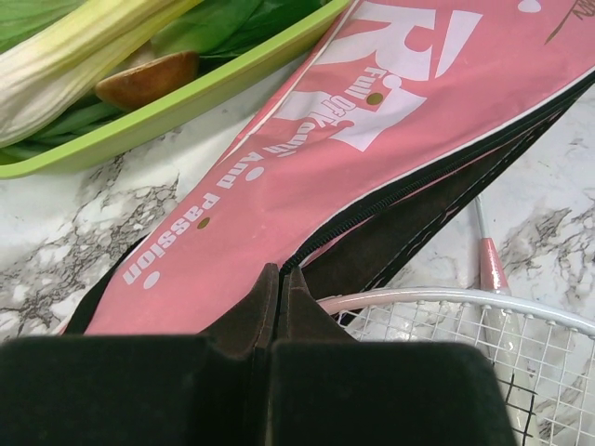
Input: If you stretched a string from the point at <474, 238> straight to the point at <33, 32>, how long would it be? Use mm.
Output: It comes to 367 mm.
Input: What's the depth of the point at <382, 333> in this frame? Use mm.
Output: Looks like 318 mm.
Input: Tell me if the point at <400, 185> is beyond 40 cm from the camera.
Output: No
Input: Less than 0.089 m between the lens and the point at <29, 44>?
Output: No
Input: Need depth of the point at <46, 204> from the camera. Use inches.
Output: It's roughly 12.5 in from the lens.
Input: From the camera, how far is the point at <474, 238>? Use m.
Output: Its depth is about 0.330 m.
